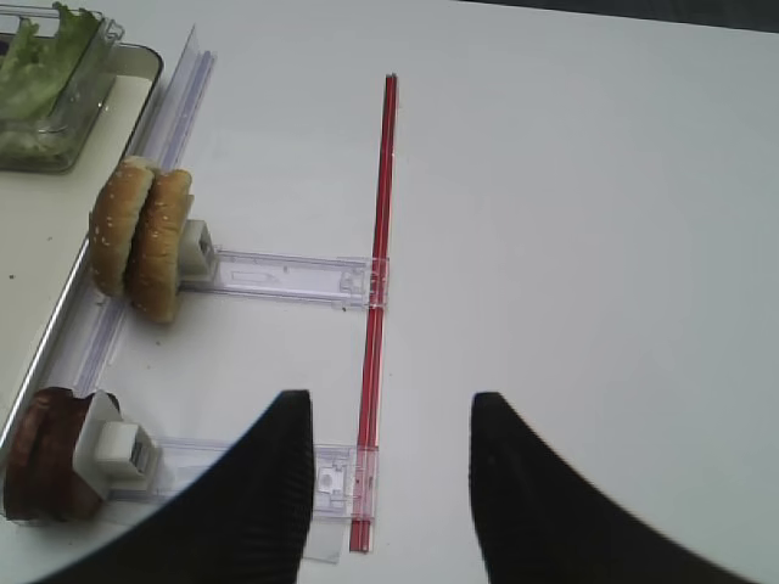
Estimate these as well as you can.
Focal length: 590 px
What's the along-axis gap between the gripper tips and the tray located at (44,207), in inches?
12.0 inches.
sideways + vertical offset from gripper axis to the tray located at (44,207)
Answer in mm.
Left by 239 millimeters, then down by 36 millimeters.
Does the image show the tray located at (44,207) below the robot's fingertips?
No.
